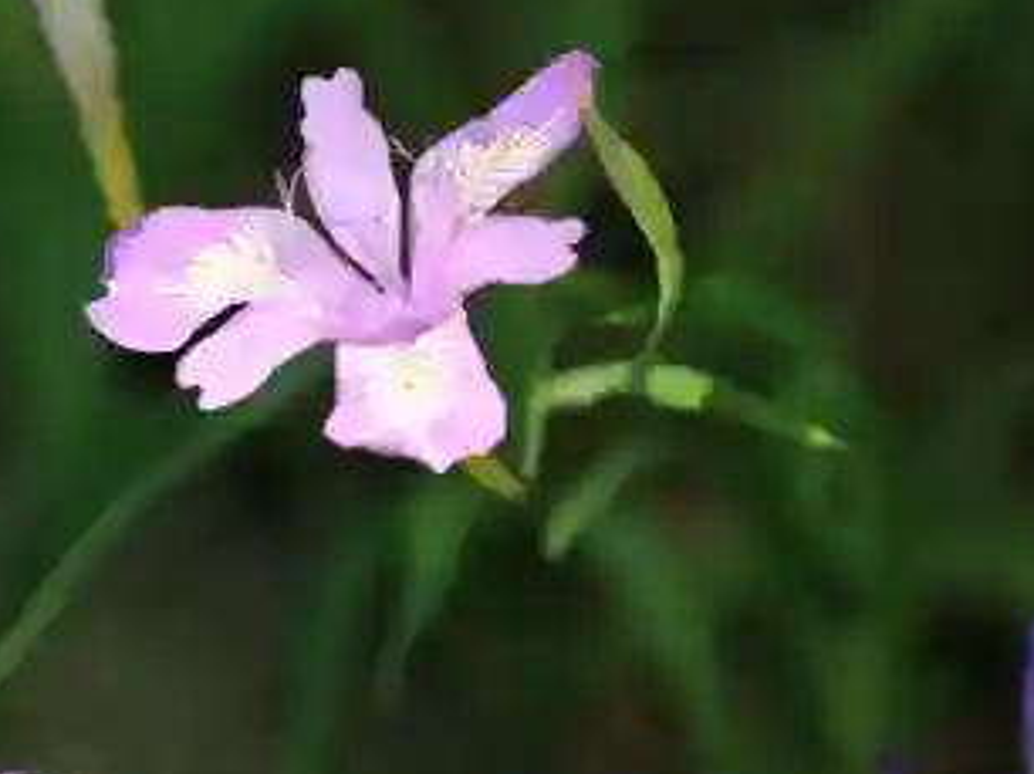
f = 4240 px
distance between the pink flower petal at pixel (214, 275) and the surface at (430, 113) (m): 0.221
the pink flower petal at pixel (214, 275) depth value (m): 0.466
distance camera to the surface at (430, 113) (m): 0.684
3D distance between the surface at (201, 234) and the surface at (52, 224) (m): 0.195
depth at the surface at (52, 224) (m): 0.660
